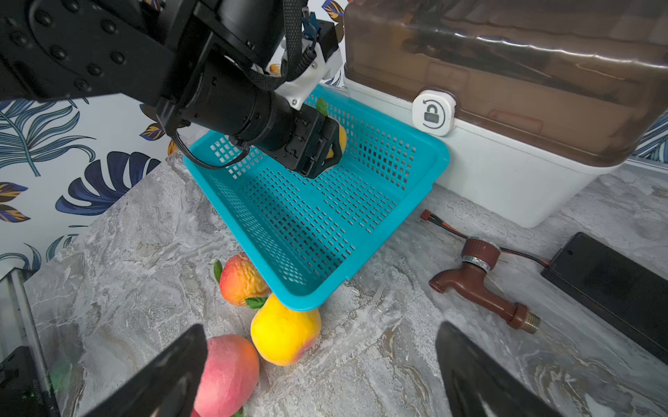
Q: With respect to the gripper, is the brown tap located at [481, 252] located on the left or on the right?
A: right
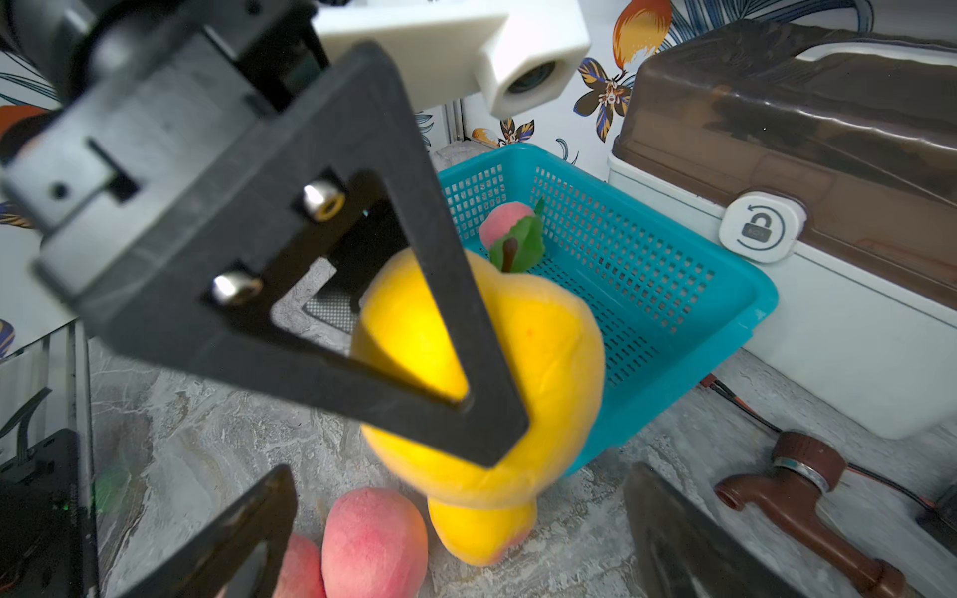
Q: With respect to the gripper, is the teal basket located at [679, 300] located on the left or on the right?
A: right
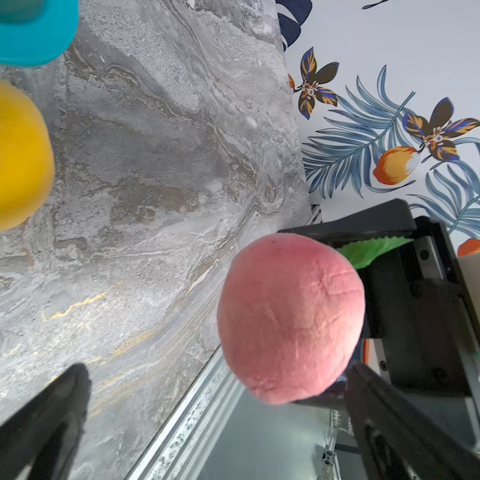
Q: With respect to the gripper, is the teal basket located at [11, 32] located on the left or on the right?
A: left
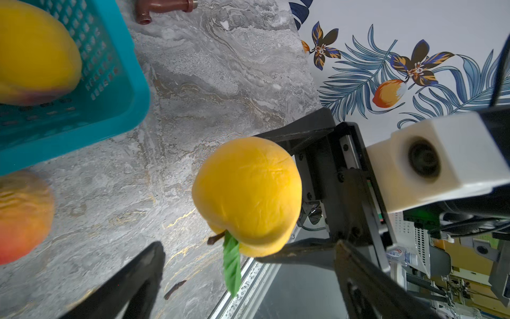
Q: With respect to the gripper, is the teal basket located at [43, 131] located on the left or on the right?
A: left
